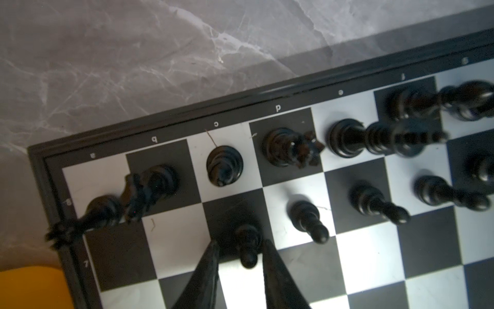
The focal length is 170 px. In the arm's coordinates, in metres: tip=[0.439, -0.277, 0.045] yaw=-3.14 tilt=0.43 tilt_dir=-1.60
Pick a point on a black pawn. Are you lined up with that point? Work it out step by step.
Black pawn: pixel (248, 247)
Where the gripper would land: (240, 251)
Gap right in the image: about 0.004 m
Gap up in the image: about 0.007 m
Image right, in the arm's axes = (cos(yaw), sin(yaw)) = (cos(-3.14), sin(-3.14)) = (-1.000, -0.002)
Image up, in the arm's axes = (-sin(yaw), cos(yaw)) = (0.002, -1.000)
Move = gap right * image right + gap up * image up = 0.004 * (-1.000, -0.002) + 0.007 * (0.002, -1.000) = (-0.004, -0.007) m
Target = tip + move = (0.439, -0.277) + (-0.004, -0.007) = (0.435, -0.284) m
Distance to move = sqrt((-0.004)^2 + (-0.007)^2) = 0.008 m
Lined up (within 0.02 m)? 0.008 < 0.02, so yes
